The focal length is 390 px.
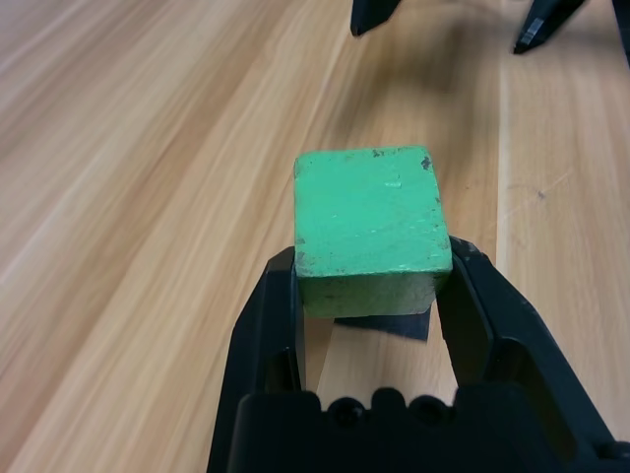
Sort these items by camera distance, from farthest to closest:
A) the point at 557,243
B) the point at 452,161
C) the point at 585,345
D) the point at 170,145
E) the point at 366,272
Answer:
the point at 170,145 → the point at 452,161 → the point at 557,243 → the point at 585,345 → the point at 366,272

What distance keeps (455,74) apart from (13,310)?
35.2 centimetres

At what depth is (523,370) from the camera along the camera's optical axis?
0.078 meters

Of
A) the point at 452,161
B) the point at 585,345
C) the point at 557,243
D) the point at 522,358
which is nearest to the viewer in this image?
the point at 522,358

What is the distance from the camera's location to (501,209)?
0.777 ft

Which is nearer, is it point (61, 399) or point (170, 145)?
point (61, 399)

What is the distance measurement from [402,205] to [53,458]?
0.200 metres

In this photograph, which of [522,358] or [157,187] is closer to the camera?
[522,358]

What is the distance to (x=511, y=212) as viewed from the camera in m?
0.235

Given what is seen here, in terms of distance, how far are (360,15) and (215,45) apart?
23.1cm

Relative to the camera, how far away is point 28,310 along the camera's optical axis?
0.758 ft

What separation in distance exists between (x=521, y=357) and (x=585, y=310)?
152mm

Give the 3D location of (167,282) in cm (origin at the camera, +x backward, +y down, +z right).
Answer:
(-23.3, 2.6, -8.9)

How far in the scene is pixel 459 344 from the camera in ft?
0.323

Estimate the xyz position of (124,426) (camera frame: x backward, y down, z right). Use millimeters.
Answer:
(-188, 92, -93)

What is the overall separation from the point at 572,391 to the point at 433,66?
12.11 inches

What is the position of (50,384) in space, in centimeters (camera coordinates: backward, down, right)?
(-20.3, 7.7, -14.0)

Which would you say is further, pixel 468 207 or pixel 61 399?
pixel 468 207

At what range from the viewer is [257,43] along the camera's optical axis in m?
0.364

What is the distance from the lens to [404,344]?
0.197 m

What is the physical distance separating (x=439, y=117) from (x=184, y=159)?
19.3 centimetres

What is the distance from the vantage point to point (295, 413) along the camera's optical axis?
0.060 m

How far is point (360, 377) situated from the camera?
18.9 centimetres
